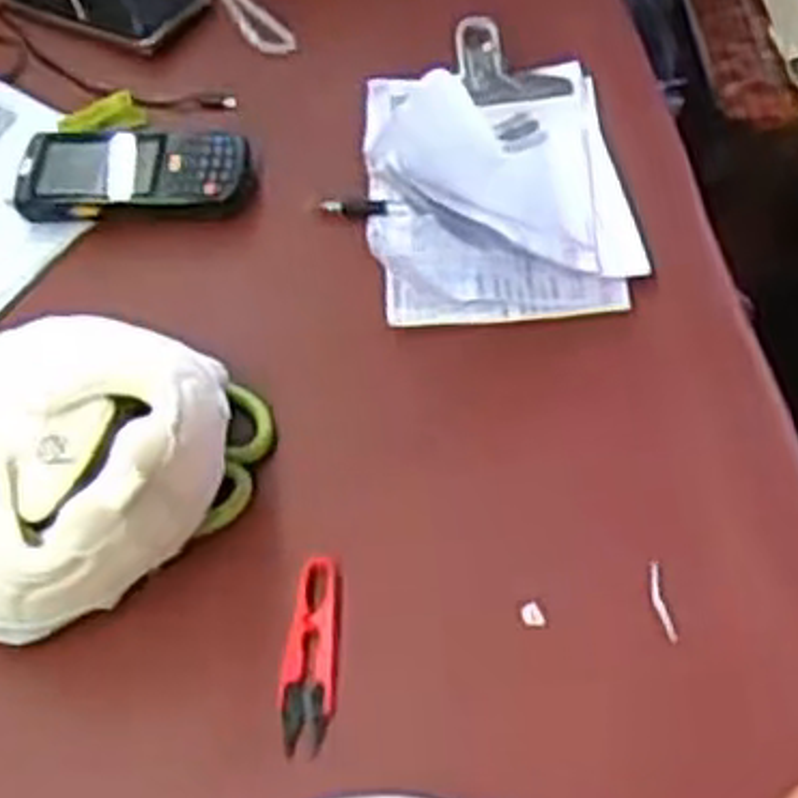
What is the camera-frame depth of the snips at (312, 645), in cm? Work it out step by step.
Edges: (316, 557), (302, 749)
Real span parallel to the image plane ≈ 9.8 cm
Apparent span = sqrt((316 - 302)^2 + (749 - 557)^2) = 193 px
Focal length ≈ 1390 px
Distance from the camera = focal length * real span / apparent span = 1390 * 9.8 / 193 = 70.6 cm
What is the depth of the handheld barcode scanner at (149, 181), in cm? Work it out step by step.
Edges: (15, 178), (254, 169)
Real span parallel to the image plane ≈ 16.0 cm
Apparent span = sqrt((254 - 15)^2 + (178 - 169)^2) = 239 px
Distance from the camera = focal length * real span / apparent span = 1390 * 16.0 / 239 = 93.1 cm
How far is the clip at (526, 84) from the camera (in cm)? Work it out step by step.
Edges: (462, 20), (564, 97)
Real span parallel to the image plane ≈ 8.9 cm
Apparent span = sqrt((564 - 462)^2 + (97 - 20)^2) = 128 px
Distance from the camera = focal length * real span / apparent span = 1390 * 8.9 / 128 = 96.6 cm
